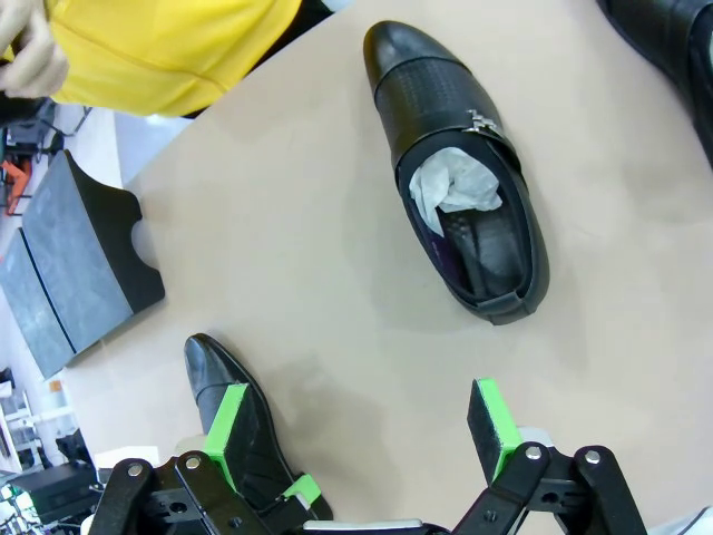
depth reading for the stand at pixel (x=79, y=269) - 46.7 cm
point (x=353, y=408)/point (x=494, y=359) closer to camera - point (x=494, y=359)
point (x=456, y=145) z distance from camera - 23.6 cm
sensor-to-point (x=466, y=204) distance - 28.6 cm
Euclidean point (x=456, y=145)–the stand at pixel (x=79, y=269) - 50.5 cm
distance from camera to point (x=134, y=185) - 52.2 cm
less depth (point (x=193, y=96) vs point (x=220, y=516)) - point (x=220, y=516)
